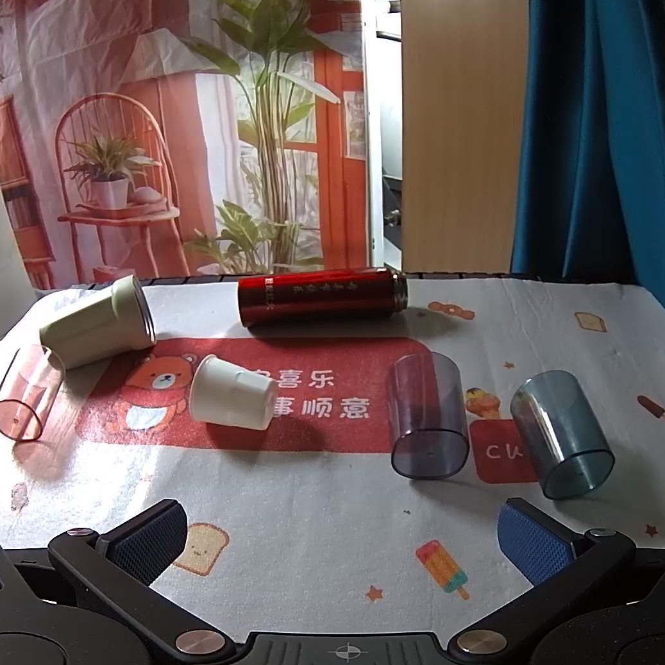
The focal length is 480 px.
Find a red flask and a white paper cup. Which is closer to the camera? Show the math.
Red flask: at (319, 297), depth ≈ 54.1 cm
White paper cup: at (231, 402), depth ≈ 40.8 cm
Comparison: 40.8 < 54.1
Closer to the camera: white paper cup
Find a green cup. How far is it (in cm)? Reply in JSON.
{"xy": [99, 322], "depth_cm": 49.0}
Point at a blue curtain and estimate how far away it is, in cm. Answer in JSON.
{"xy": [621, 120], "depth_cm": 46.1}
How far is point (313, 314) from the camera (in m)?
0.551
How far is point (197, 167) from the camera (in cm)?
100.7
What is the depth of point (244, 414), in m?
0.413
